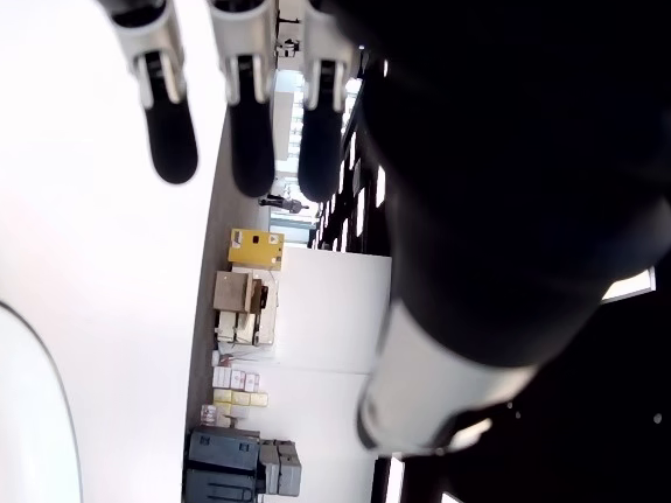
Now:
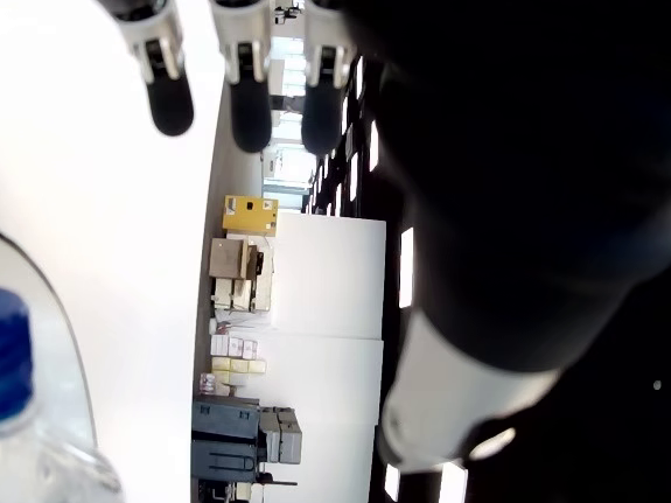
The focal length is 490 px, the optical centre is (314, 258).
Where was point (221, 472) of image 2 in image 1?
[219, 502]
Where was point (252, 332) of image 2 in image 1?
[255, 365]
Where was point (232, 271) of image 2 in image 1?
[237, 304]
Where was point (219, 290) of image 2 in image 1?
[223, 322]
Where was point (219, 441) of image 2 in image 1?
[218, 472]
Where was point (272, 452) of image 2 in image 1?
[271, 484]
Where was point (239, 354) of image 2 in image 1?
[241, 386]
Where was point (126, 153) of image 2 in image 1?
[120, 203]
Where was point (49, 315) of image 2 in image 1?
[39, 366]
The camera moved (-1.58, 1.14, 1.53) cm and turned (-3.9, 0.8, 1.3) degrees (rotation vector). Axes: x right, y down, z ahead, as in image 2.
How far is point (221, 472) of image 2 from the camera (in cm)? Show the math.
Same point in image 1: (219, 502)
Lens distortion: too large to triangulate
Estimated depth: about 314.5 cm
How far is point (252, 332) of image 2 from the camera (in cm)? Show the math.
Same point in image 1: (255, 365)
Lens distortion: small
With the camera's turn undone = (255, 365) rotated by (3.9, -0.8, -1.3) degrees = (251, 332)
Disparity in x = 251 - 252 = -1 px, too small to triangulate
Estimated depth: about 382.0 cm
